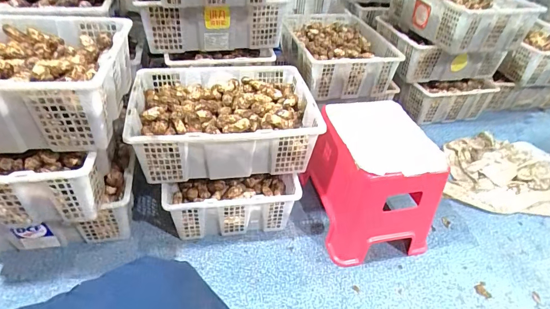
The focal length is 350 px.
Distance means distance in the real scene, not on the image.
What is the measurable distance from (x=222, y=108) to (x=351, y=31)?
29.43 inches

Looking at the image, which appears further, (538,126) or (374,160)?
(538,126)

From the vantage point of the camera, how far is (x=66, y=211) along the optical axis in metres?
0.744

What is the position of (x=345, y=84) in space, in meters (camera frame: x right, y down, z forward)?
(0.249, -0.249, 1.255)

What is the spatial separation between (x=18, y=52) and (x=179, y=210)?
1.540ft

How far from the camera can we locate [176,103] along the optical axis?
0.917 m

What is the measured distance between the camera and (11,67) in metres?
0.682

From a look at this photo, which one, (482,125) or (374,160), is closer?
(374,160)

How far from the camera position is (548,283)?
3.156 feet

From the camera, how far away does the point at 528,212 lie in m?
1.164

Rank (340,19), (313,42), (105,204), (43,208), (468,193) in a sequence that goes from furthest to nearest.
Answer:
(340,19) → (313,42) → (468,193) → (105,204) → (43,208)

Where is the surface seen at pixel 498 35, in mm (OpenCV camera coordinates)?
(787, -421, 1249)

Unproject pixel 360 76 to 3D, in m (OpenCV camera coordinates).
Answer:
(0.302, -0.273, 1.247)

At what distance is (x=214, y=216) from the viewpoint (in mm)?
887

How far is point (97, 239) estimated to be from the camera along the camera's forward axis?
0.911m

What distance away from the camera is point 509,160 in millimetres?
1276

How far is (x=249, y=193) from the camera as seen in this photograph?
0.921 metres

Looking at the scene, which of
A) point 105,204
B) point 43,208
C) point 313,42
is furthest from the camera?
point 313,42

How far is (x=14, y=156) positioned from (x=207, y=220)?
0.431 metres

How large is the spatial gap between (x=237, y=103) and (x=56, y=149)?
0.439 m

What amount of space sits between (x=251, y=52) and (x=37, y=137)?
67.2 centimetres

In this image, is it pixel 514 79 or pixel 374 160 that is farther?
pixel 514 79

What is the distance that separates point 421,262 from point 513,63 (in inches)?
40.08
